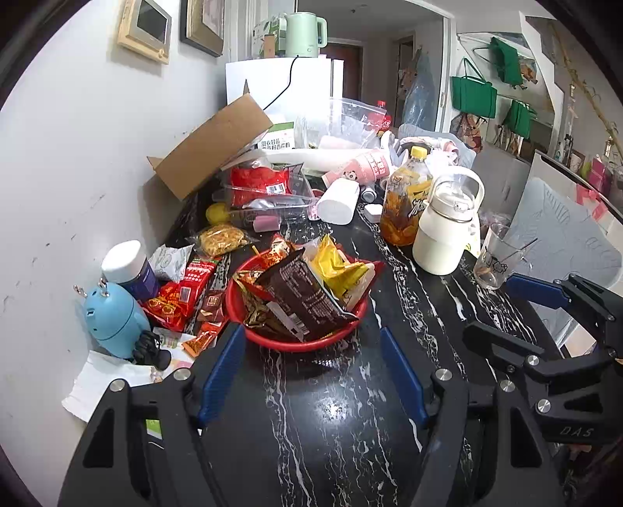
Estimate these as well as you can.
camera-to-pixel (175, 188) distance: 38 centimetres
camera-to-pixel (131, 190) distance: 35 centimetres
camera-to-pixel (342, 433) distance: 21 centimetres
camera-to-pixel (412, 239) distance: 45 centimetres
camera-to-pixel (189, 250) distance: 40 centimetres
